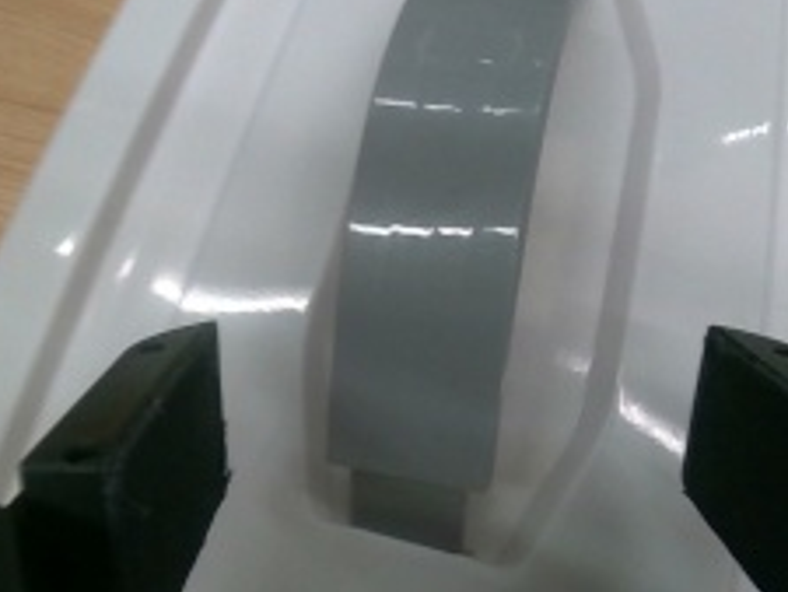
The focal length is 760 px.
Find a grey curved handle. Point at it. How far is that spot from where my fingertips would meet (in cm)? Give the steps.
Where the fingertips would meet: pixel (440, 387), depth ~ 11.2 cm
Grey curved handle: pixel (457, 120), depth ~ 10.7 cm
Ahead = object depth - fingertip depth = 10.7 - 11.2 = -0.5 cm
Right of the fingertips ~ 0.2 cm
Down from the fingertips ~ -3.8 cm
Distance = sqrt(ahead**2 + right**2 + down**2) = sqrt((-0.5)**2 + 0.2**2 + (-3.8)**2) = 3.8 cm
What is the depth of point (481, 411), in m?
0.105
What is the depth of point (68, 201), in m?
0.153
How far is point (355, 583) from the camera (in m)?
0.126
